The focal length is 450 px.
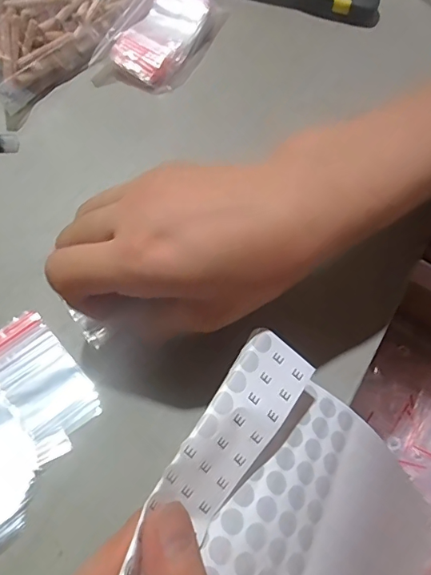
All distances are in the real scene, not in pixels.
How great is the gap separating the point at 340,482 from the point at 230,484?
0.063 m

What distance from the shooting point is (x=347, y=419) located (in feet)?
0.789

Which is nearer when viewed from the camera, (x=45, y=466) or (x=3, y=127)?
(x=45, y=466)

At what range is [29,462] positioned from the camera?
0.228m

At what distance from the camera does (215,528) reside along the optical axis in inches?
7.52

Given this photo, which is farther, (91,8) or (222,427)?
(91,8)

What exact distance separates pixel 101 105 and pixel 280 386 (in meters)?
0.255

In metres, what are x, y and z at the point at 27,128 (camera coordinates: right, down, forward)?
(-0.139, -0.117, 0.330)

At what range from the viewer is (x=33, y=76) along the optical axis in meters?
0.336

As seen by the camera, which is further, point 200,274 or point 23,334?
point 23,334

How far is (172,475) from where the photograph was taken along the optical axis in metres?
0.183

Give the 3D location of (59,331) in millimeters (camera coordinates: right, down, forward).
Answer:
(-90, 25, 258)

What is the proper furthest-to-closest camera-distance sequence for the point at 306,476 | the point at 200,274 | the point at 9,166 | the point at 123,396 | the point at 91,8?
the point at 91,8
the point at 9,166
the point at 123,396
the point at 306,476
the point at 200,274

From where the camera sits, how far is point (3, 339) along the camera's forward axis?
0.255m

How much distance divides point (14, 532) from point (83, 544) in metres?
0.033

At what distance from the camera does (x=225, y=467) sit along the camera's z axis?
7.72 inches

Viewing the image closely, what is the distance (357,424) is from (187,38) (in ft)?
0.991

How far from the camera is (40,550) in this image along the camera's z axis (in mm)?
212

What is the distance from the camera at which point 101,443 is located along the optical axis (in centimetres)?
23.5

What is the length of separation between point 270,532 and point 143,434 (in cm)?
7.8

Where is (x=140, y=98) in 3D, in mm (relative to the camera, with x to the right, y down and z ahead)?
(-58, -145, 344)

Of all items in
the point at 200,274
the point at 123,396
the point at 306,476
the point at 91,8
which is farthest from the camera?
the point at 91,8
